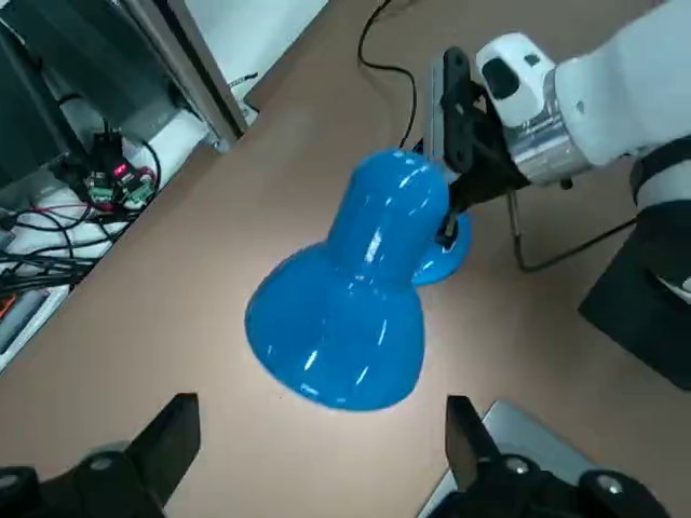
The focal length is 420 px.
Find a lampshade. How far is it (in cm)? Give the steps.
Position in the image: (351, 324)
Opposite edges: (323, 405), (362, 161)
Size in the image = √((362 - 323)² + (405 - 161)²) = 247 px
True size ≈ 13.6 cm
Depth = focal length × true size / size in the image = 420 × 13.6 / 247 = 23.1 cm
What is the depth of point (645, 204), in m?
0.32
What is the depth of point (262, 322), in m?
0.24
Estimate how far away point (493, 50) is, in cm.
31.0
